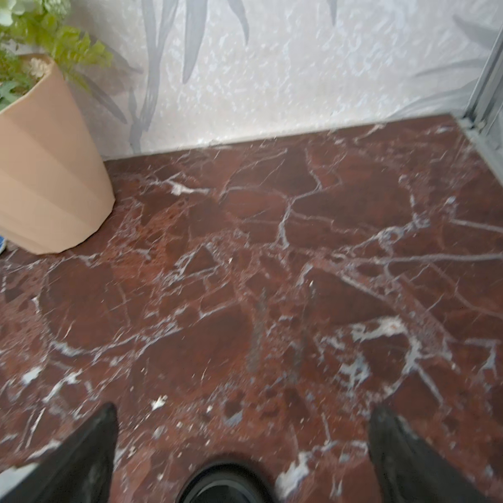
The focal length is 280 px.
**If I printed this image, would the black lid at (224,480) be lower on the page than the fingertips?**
Yes.

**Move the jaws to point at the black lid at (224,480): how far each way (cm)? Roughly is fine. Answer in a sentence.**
Centering the claw on the black lid at (224,480) means moving it 1 cm to the left and 16 cm down.

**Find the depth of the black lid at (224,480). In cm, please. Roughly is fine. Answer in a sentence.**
The camera is separated from the black lid at (224,480) by 22 cm.

